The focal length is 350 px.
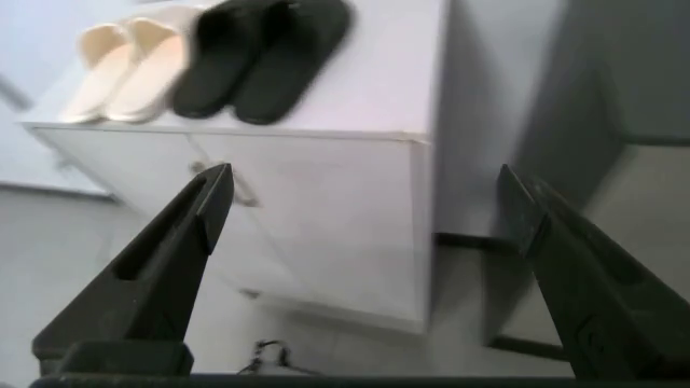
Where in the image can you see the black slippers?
(259, 49)

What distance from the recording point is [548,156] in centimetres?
46.2

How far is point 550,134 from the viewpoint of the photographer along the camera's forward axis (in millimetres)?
454

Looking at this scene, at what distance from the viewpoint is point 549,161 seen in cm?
45.6
